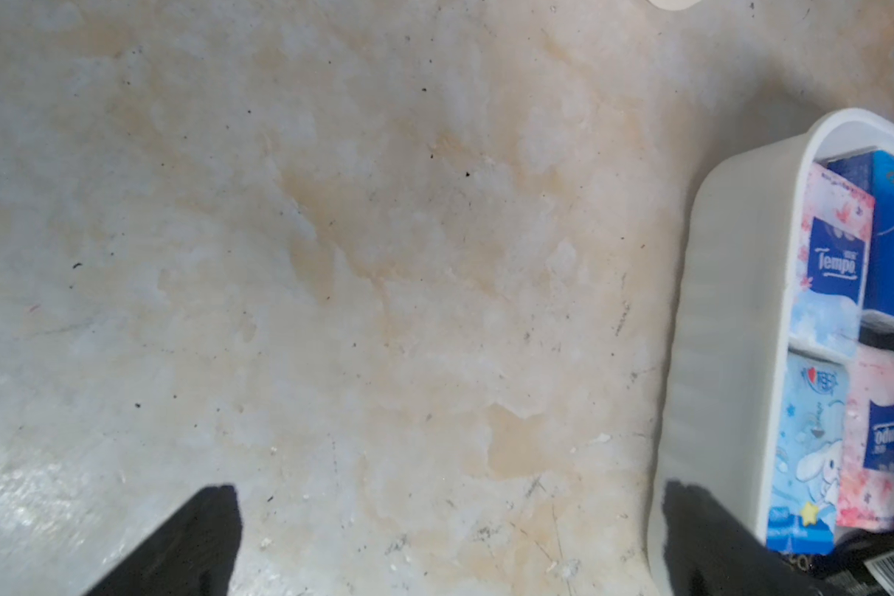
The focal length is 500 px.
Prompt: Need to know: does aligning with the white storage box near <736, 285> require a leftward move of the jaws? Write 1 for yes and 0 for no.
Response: 0

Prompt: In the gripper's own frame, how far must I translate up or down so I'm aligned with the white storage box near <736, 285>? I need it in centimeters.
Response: It's 2.6 cm down in the gripper's frame.

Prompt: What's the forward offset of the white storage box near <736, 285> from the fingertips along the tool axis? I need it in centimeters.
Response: Something like 11.6 cm.

